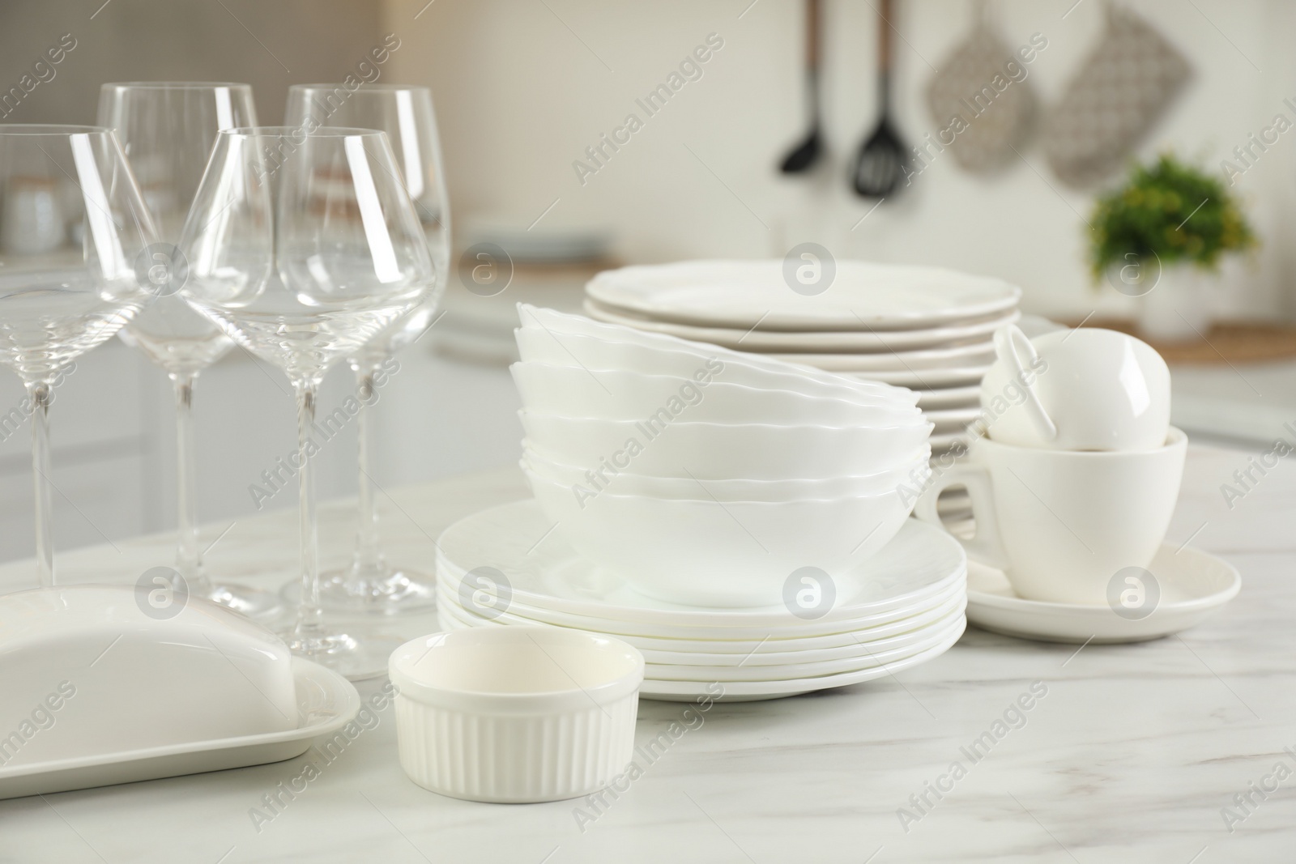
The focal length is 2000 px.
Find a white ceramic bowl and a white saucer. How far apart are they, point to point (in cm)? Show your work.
White ceramic bowl: at (725, 446), depth ≈ 76.8 cm
White saucer: at (1102, 624), depth ≈ 85.4 cm
Difference across the image ≈ 18.1 cm
Depth difference = 85.4 - 76.8 = 8.6 cm
Total distance = √(difference across the image² + depth difference²) = √(18.1² + 8.6²) = 20.0 cm
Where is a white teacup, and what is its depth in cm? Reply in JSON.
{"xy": [1064, 512], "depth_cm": 85.1}
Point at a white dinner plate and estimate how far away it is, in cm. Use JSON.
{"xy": [616, 600], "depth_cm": 81.7}
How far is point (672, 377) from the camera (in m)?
0.76
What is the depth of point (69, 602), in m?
0.73
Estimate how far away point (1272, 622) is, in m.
0.89
